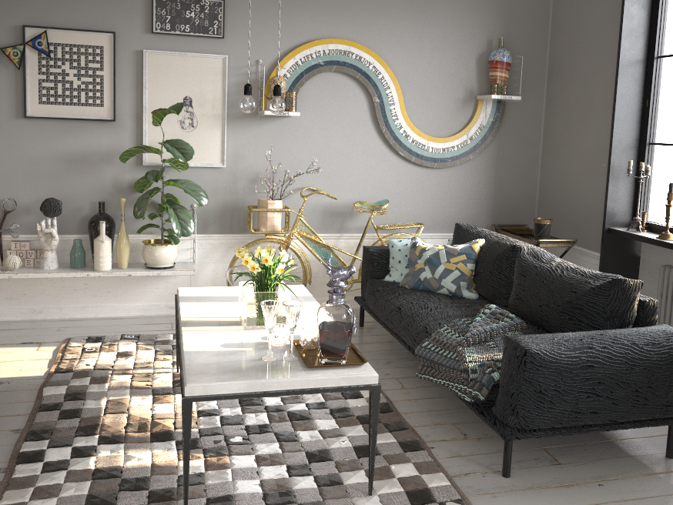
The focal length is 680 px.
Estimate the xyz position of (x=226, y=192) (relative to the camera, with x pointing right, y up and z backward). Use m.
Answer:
(-0.81, 0.44, -5.03)

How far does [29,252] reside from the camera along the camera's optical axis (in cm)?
469

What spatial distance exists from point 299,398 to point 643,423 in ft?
5.41

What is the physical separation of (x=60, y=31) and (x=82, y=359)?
2185mm

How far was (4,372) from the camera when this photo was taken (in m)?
3.86

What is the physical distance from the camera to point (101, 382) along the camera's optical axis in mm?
3718

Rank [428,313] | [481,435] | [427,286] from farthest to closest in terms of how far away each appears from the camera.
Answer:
[427,286]
[428,313]
[481,435]

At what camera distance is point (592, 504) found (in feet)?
8.88

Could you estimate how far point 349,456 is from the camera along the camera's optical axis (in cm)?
301

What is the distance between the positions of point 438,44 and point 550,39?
3.19 feet

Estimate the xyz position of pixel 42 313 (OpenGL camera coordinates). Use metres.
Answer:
(-2.05, -0.42, -4.87)

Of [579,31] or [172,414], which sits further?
[579,31]

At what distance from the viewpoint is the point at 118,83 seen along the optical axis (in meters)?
4.70

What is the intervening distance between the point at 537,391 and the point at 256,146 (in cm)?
297

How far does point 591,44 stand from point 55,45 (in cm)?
378

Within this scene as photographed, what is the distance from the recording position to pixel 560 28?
17.2 feet

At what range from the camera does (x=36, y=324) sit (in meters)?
4.74

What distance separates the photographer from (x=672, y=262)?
4.54 m

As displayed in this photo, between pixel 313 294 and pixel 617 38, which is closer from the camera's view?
pixel 617 38

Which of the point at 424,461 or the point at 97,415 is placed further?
the point at 97,415

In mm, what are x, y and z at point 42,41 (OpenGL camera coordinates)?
(-1950, 1399, -4505)

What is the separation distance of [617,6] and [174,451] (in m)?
4.00

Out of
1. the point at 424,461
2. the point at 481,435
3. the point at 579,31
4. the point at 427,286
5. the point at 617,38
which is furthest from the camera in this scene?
the point at 579,31
